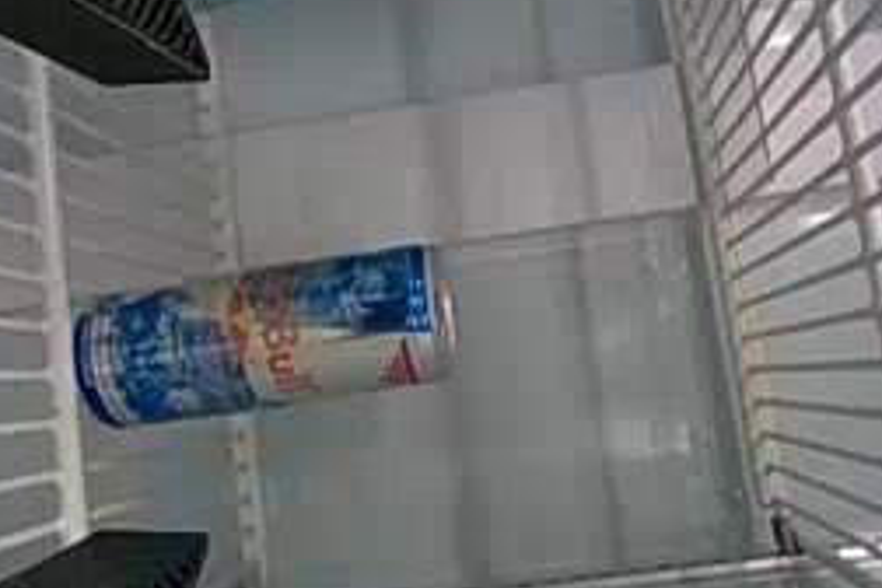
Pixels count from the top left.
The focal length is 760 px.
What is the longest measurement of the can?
close to 13.5 cm
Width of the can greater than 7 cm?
nope
